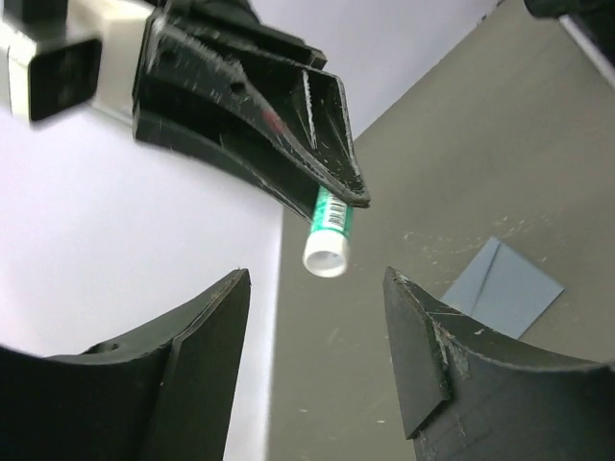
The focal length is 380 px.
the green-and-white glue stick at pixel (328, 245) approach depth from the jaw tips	1.8 centimeters.
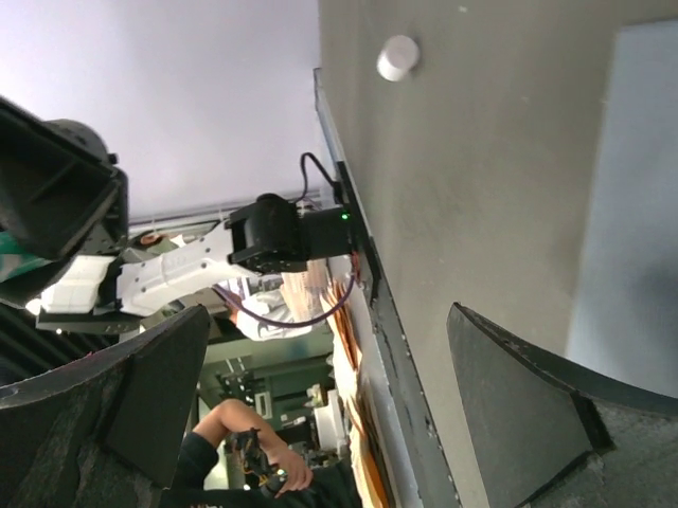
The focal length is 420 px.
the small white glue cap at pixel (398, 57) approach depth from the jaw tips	16.8 centimeters.
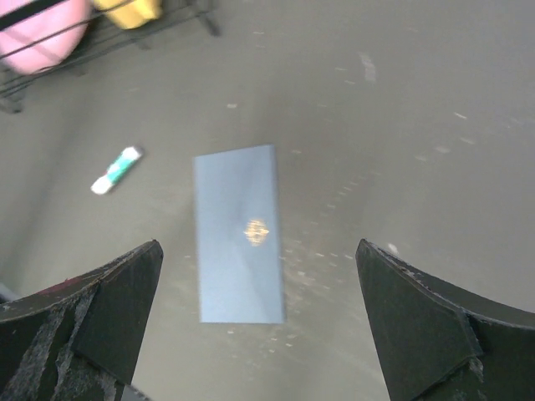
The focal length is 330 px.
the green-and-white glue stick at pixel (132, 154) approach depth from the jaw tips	27.4 centimeters.
